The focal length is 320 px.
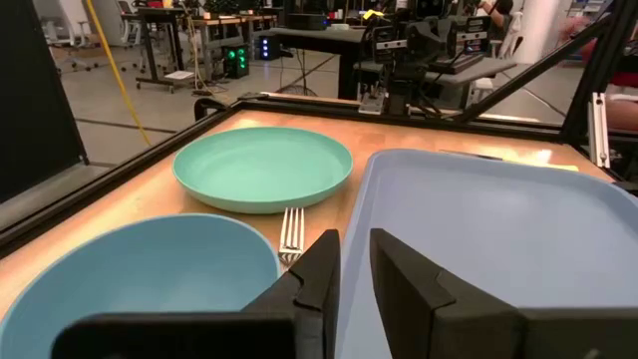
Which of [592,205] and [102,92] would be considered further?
[102,92]

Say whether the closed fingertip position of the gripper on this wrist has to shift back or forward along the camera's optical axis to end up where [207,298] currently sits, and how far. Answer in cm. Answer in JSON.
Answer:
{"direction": "forward", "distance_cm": 16.7}

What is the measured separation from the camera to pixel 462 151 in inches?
24.37

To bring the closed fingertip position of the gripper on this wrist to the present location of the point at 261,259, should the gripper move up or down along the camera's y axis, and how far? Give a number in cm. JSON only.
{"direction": "down", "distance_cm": 4.2}

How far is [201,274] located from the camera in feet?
0.943

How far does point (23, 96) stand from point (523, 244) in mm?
2772

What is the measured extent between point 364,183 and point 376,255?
13.34 inches

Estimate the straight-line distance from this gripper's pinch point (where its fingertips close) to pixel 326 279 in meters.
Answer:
0.041

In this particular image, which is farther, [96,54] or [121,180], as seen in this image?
[96,54]

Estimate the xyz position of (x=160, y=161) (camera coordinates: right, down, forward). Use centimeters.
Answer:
(-26.9, -3.7, 53.8)

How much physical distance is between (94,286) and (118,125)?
11.682 feet

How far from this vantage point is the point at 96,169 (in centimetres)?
238.8

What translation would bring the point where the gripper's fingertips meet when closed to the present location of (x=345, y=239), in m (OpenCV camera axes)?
(0.014, 0.038, 0.216)

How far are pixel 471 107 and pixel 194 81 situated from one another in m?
4.548

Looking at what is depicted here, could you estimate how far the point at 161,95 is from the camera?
416.8cm

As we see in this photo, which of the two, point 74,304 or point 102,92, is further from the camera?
point 102,92

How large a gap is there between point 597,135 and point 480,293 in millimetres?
732

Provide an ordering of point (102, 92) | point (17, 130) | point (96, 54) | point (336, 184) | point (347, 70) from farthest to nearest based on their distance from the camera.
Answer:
point (96, 54)
point (102, 92)
point (17, 130)
point (347, 70)
point (336, 184)

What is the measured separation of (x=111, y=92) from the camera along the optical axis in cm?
419.8

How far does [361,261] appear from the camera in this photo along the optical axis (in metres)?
0.334

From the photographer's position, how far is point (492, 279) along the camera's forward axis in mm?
318

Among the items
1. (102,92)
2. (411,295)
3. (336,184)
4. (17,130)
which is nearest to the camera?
(411,295)

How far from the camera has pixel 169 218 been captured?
27.4 cm

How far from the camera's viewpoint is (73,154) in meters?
2.434

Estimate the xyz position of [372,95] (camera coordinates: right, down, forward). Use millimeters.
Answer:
(125, -217, 796)

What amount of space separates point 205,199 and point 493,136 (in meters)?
0.618

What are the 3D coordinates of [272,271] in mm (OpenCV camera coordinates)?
(-37, 66, 241)
